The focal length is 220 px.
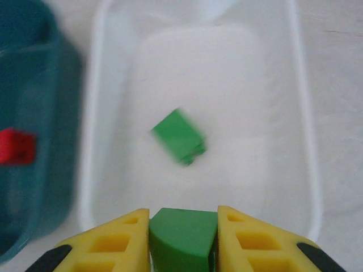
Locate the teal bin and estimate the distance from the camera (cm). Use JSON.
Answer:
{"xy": [39, 187], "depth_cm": 16.7}

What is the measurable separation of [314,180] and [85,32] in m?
0.288

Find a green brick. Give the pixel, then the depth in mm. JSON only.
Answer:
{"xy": [182, 234], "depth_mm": 75}

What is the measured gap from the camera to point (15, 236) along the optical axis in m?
0.220

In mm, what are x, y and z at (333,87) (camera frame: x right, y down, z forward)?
(152, -49, 216)

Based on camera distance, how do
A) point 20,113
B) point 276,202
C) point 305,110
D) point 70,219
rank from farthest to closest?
point 20,113
point 70,219
point 276,202
point 305,110

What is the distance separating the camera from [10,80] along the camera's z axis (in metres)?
0.270

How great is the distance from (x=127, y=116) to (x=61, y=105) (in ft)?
0.201

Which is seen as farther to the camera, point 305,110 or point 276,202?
point 276,202

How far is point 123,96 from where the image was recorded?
0.742 feet

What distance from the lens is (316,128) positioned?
0.210 m

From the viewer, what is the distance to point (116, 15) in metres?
0.199

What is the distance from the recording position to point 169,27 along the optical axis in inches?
9.28

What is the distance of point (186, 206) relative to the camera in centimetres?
21.1

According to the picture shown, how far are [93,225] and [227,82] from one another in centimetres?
17.7

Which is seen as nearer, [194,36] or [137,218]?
[137,218]

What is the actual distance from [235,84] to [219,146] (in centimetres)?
6.7

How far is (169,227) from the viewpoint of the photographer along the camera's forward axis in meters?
0.078

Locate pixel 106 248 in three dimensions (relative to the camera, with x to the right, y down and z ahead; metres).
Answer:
(-0.023, 0.036, 0.072)
